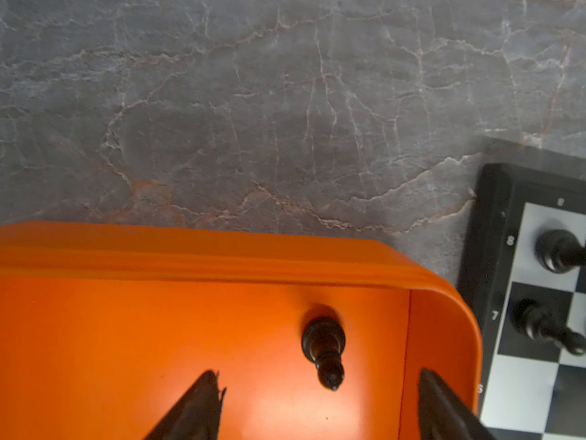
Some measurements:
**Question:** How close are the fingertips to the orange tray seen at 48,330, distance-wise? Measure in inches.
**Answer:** approximately 4.7 inches

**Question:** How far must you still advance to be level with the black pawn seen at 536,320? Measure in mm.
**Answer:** approximately 37 millimeters

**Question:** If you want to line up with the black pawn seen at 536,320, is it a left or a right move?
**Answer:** right

